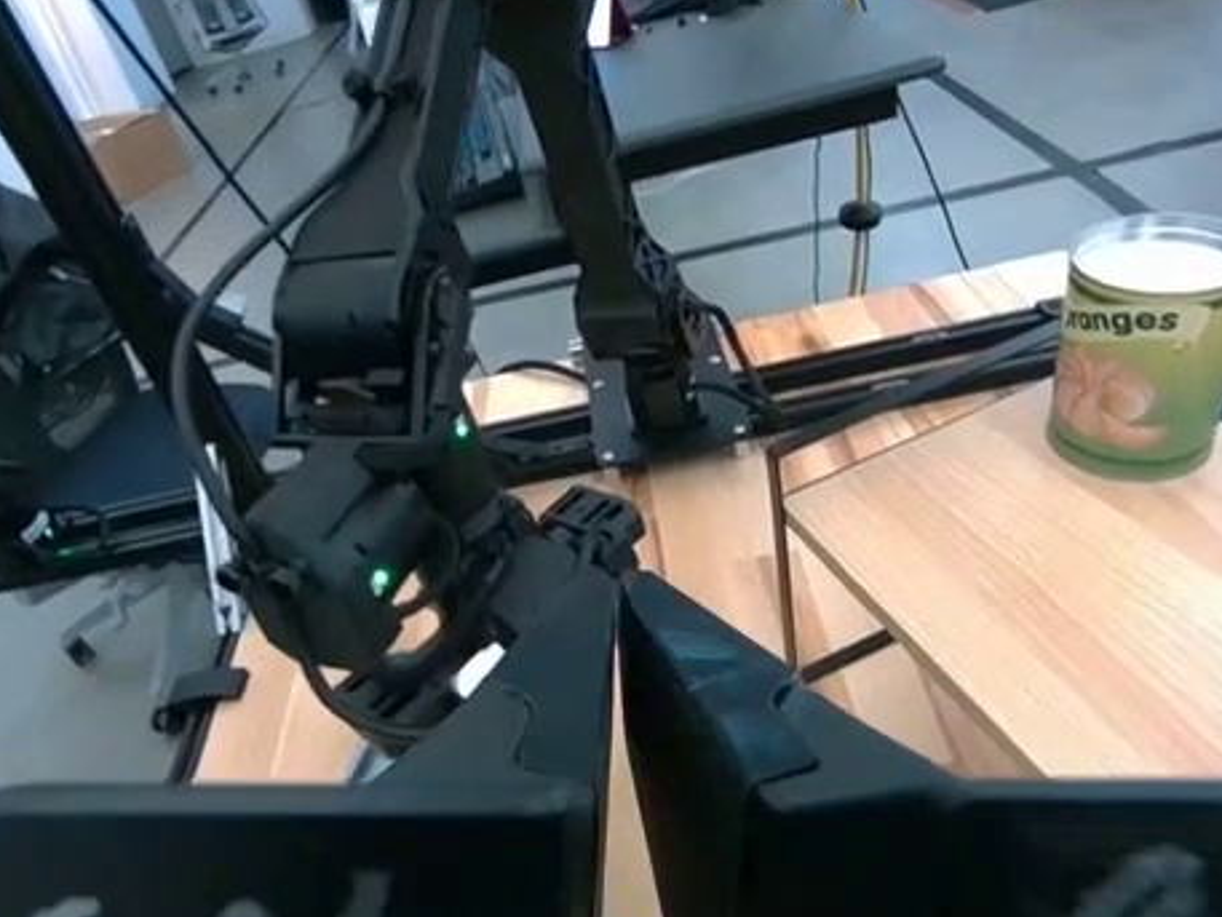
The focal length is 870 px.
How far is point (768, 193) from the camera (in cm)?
290.6
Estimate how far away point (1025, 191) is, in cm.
254.4
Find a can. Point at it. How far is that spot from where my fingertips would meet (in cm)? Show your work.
Where the fingertips would meet: at (619, 598), depth ≈ 10.9 cm
Can: at (1167, 268), depth ≈ 35.1 cm
Ahead = object depth - fingertip depth = 35.1 - 10.9 = 24.2 cm
Right of the fingertips ≈ 24.9 cm
Down from the fingertips ≈ -9.3 cm
Total distance = √(ahead² + right² + down²) = √(24.2² + 24.9² + (-9.3)²) = 35.9 cm
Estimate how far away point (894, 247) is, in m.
2.438
